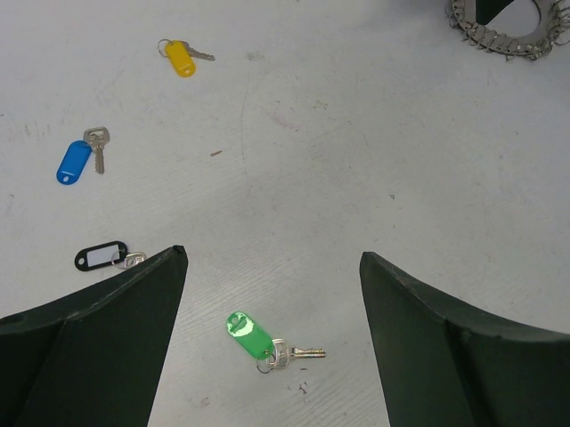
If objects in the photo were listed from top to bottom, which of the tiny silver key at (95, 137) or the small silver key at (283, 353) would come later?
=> the small silver key
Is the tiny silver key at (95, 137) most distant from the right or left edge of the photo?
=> right
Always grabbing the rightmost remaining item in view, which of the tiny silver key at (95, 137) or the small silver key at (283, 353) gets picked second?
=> the tiny silver key
